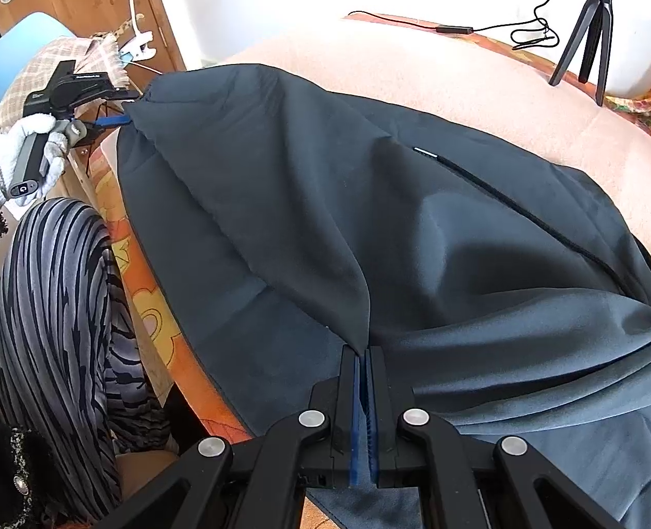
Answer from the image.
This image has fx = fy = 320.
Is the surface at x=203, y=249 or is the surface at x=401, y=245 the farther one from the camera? the surface at x=203, y=249
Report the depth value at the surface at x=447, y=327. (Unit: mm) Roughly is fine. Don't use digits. one hundred forty-three millimetres
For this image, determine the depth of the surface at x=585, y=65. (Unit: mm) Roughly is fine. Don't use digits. two hundred eighty-two millimetres
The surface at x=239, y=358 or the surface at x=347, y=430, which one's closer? the surface at x=347, y=430
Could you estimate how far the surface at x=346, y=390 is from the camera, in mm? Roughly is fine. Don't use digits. ninety-one millimetres
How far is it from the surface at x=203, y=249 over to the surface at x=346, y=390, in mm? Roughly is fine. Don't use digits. one hundred sixty-nine millimetres
